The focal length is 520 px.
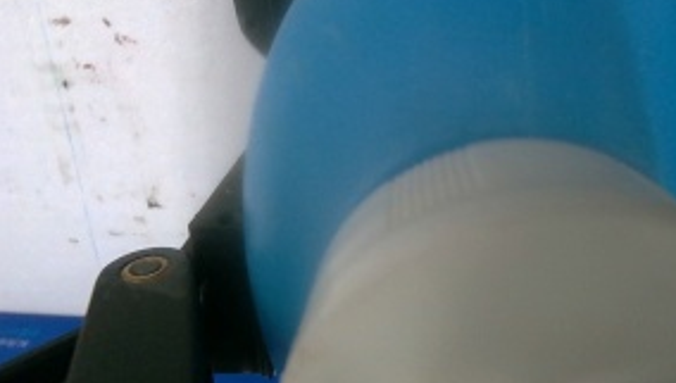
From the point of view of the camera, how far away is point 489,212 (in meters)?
0.061

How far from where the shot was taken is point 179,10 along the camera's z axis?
250mm

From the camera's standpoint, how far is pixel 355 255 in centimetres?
6.5

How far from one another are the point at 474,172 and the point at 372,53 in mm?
26

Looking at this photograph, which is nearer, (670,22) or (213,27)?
(670,22)

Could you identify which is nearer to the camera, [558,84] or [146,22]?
[558,84]

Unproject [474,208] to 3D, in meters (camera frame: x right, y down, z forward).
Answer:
(0.017, 0.002, 0.062)

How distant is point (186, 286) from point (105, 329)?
14 millimetres

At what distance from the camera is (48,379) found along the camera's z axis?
0.287ft

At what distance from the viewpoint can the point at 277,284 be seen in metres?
0.091

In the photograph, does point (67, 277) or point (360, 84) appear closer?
point (360, 84)

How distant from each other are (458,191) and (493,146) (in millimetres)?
11

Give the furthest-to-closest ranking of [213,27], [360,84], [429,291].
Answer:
[213,27]
[360,84]
[429,291]

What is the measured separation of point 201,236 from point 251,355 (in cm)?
2.4

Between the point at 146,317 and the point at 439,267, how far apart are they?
0.154ft

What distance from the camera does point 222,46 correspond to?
0.255 metres

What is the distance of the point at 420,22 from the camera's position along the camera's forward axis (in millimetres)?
79

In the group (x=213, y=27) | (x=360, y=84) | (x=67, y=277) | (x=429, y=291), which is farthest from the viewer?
(x=67, y=277)

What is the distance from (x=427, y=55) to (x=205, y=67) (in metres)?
0.203

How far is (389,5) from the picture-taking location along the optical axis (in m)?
0.080

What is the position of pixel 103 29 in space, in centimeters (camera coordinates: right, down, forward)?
(-11.5, -8.0, 26.0)

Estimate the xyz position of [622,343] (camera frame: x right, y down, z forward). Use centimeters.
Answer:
(2.9, 1.6, 5.1)

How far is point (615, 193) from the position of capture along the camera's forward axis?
0.061 metres
